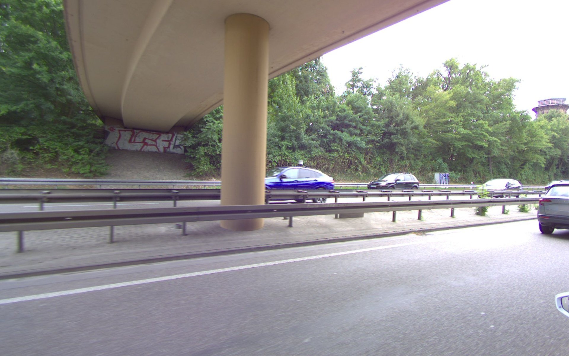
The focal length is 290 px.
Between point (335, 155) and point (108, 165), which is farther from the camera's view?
point (335, 155)

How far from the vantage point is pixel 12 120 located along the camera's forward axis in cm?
2015

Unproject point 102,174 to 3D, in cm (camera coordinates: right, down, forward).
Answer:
(-1274, -39, 2013)

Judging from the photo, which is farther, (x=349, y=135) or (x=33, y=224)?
(x=349, y=135)

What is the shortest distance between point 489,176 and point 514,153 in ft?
27.7

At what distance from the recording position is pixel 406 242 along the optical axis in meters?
6.94

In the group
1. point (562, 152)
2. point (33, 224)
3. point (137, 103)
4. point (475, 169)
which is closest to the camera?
point (33, 224)

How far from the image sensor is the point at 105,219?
520 centimetres

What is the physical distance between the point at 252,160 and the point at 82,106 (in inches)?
926

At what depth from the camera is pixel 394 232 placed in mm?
8286

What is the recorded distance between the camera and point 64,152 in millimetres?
18855

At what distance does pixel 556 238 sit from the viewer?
7733mm

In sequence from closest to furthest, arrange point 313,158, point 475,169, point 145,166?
point 145,166, point 313,158, point 475,169

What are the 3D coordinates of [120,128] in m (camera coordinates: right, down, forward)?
(-13.97, -4.20, 24.56)

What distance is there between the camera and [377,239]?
7236 millimetres

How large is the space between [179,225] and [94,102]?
61.9ft

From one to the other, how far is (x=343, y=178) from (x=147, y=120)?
1654 cm

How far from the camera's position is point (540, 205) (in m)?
7.62

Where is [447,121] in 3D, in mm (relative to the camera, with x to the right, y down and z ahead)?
(21427, -7462, 38872)

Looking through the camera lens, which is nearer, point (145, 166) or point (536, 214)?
point (536, 214)

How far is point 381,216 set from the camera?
9.94 m

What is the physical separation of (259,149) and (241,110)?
0.98 meters

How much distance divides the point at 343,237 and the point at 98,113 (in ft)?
80.3
